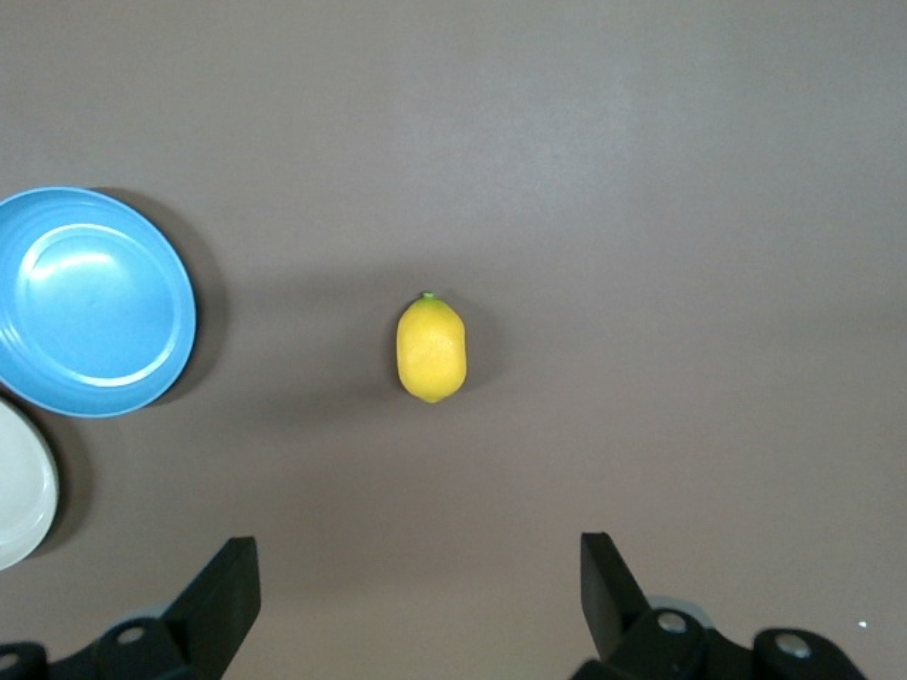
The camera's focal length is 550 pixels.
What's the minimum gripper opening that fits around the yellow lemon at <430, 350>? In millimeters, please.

Something like 60 millimeters.

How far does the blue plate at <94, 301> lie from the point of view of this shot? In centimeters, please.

Roughly 47.7 centimeters from the viewpoint.

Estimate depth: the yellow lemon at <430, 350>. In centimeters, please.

Somewhere near 43.9 centimeters.

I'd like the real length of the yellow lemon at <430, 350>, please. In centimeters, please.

9.2 centimeters, roughly.

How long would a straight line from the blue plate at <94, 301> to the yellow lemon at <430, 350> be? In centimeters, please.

roughly 30.2 centimeters

